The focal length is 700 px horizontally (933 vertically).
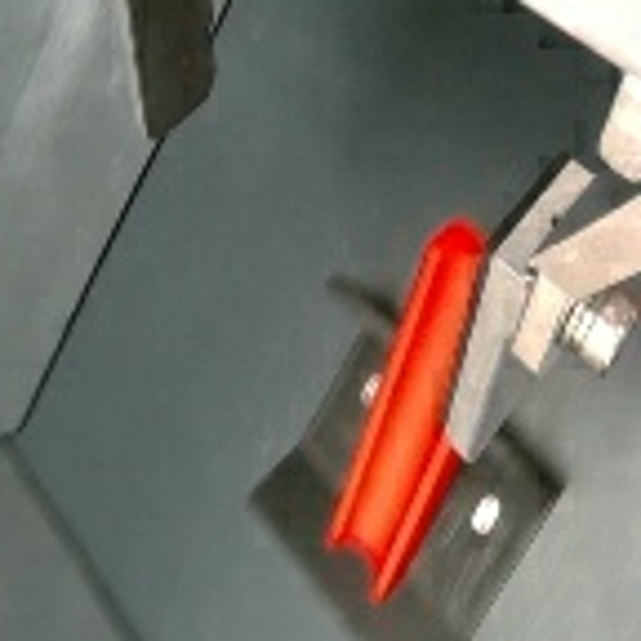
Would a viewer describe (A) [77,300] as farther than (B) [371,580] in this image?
Yes

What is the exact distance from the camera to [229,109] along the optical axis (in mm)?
436

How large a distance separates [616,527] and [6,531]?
0.37m

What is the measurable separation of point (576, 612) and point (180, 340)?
0.25m

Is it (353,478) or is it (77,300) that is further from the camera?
(77,300)

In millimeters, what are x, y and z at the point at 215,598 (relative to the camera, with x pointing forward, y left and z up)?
(415, 64, -128)

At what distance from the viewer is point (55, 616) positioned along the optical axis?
16.93 inches

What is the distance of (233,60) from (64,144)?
11.4cm

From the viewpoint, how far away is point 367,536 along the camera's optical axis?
35.7cm

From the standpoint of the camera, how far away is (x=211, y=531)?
42.0 centimetres

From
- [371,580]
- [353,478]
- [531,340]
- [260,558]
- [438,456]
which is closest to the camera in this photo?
[531,340]

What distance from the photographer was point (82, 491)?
1.510 feet

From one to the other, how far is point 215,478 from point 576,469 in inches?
8.05

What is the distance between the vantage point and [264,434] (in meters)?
0.41

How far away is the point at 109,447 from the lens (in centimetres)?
45.5

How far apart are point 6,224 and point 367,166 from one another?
0.23 m

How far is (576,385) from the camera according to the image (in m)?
0.35

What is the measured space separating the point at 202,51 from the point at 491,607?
0.28 metres

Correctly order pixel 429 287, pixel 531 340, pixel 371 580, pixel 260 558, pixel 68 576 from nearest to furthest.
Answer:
pixel 531 340 < pixel 429 287 < pixel 371 580 < pixel 260 558 < pixel 68 576

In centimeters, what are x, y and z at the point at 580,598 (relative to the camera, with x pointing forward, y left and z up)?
(33.9, -12.6, -10.2)

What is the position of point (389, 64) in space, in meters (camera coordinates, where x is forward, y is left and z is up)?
(0.398, -0.038, 0.107)

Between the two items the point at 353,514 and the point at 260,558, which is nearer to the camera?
the point at 353,514

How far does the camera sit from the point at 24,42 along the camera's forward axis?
1.362 ft
